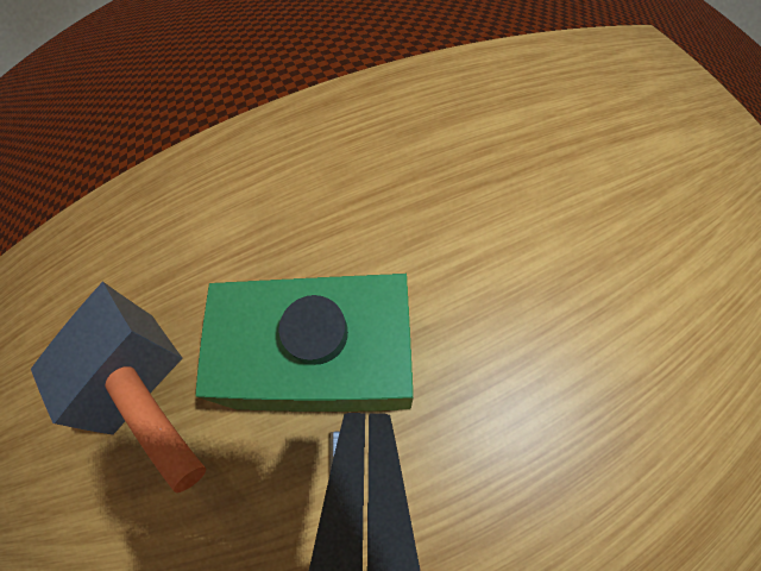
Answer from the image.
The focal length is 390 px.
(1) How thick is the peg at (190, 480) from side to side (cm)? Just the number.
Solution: 2.0
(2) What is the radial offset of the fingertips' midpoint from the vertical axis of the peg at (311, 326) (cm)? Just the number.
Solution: 4.7
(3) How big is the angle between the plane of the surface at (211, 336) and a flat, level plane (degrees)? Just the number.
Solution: 0
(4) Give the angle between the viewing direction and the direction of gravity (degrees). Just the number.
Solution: 24
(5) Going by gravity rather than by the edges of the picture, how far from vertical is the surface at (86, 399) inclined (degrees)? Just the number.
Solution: 0
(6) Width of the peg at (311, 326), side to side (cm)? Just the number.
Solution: 2.8
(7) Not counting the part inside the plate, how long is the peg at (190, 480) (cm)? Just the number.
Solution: 6.8
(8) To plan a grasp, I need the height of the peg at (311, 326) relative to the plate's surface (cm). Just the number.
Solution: 0.9
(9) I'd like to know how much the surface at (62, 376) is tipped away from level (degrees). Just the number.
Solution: 0
